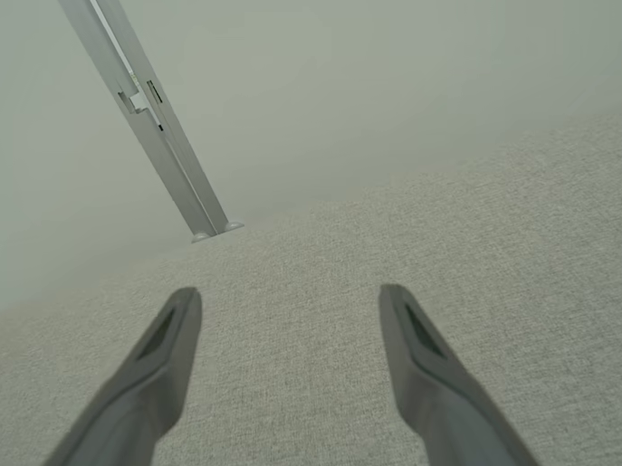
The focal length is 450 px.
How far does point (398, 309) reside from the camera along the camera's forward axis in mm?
99

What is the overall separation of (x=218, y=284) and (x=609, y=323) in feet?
0.870

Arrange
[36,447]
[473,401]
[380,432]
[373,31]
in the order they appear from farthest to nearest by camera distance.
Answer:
[373,31]
[36,447]
[380,432]
[473,401]

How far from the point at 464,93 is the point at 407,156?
12.2 cm

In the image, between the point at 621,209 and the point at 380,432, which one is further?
the point at 621,209

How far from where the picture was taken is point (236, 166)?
749mm

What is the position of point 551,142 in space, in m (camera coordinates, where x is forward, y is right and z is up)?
(0.412, 0.209, 0.078)

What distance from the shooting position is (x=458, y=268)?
29.3cm

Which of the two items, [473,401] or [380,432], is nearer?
[473,401]

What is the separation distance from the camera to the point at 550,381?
211 millimetres

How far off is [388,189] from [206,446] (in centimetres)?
28.9

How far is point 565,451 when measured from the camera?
18.4 centimetres

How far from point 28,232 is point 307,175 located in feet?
1.756

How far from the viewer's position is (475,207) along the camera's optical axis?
34.8cm

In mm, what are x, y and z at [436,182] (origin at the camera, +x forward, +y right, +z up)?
(413, 111, 44)

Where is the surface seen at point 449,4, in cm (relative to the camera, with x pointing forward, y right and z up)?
(64.2, 18.7, 30.9)

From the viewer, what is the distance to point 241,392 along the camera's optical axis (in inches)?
10.07

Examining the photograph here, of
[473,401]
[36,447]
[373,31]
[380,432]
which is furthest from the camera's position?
[373,31]

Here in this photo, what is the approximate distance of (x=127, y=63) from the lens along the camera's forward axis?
660mm

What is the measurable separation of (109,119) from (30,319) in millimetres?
377

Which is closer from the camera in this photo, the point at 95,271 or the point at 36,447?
the point at 36,447

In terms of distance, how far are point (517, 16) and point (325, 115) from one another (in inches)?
11.49

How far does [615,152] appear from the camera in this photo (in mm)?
359
